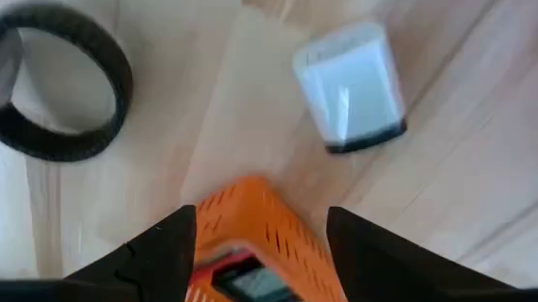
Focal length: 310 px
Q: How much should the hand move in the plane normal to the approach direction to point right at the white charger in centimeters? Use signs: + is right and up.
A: +2.5, +5.0
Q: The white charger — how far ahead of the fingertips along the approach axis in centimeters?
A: 0.6
